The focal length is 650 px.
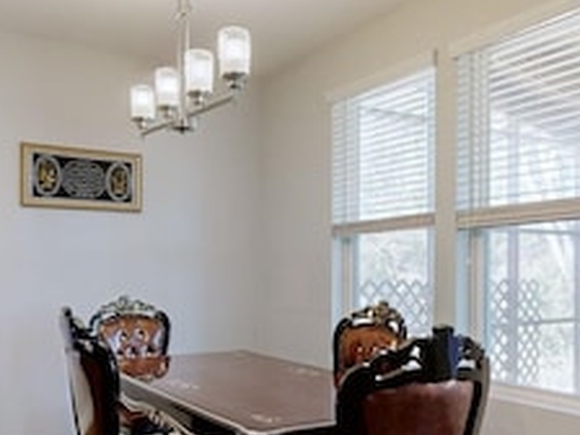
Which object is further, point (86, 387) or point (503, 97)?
point (503, 97)

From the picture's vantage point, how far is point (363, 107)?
4.10 meters

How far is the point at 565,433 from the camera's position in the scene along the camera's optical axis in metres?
2.75

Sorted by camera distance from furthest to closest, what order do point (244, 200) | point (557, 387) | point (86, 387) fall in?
point (244, 200) > point (557, 387) > point (86, 387)

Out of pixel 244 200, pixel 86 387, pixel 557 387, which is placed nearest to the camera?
pixel 86 387

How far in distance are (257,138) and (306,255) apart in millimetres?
1090

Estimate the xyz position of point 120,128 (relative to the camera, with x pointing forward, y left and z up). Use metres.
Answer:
(4.42, 1.17, 0.59)

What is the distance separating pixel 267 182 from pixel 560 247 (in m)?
2.44

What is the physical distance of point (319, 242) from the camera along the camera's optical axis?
4.36 m

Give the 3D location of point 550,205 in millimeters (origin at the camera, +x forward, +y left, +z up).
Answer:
(2895, -1105, 34)

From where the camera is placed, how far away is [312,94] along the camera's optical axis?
14.9 ft

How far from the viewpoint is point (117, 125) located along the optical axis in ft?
14.5

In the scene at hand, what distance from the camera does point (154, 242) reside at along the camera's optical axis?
4.50 m

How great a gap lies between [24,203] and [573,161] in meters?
3.09

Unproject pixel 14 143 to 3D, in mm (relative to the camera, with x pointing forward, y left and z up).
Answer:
(4015, 1733, 445)

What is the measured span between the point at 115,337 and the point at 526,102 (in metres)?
2.34

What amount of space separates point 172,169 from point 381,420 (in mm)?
3298

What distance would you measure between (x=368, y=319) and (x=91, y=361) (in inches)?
54.5

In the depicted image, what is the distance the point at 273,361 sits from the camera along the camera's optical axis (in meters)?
3.10

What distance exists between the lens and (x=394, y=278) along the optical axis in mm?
3850

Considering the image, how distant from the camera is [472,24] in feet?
10.8

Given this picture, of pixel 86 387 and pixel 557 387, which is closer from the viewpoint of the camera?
pixel 86 387
